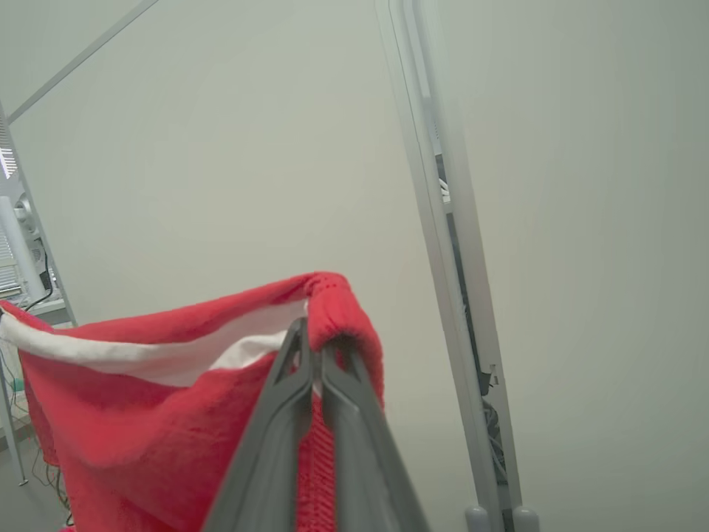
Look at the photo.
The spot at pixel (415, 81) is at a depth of 540 mm.
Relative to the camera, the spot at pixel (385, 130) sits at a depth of 565 mm.
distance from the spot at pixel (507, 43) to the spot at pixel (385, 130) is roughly 186 mm
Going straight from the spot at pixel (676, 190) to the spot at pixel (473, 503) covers 548 mm.
